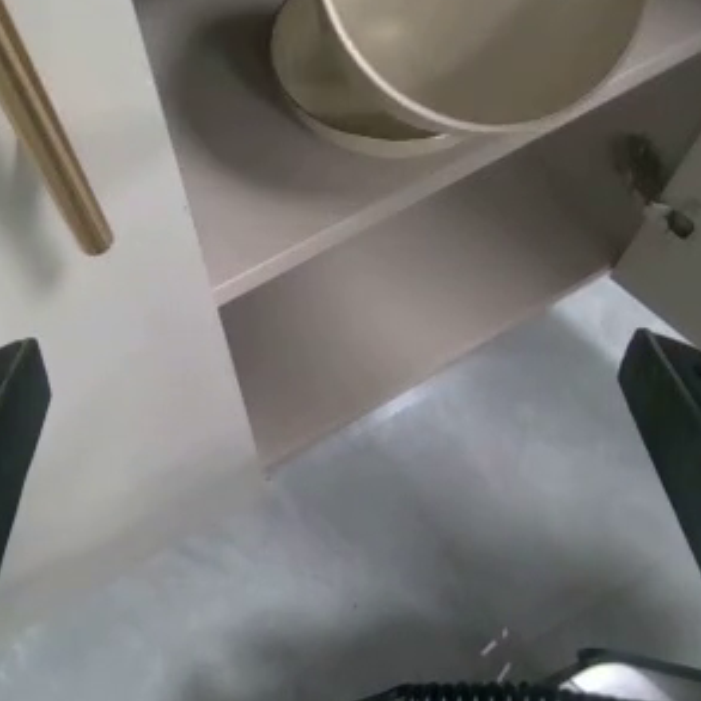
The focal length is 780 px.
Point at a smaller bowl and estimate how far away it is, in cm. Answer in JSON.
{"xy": [333, 101], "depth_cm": 40.2}
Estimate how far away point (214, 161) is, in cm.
42.8
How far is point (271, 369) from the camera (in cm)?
68.0
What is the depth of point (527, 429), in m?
0.81
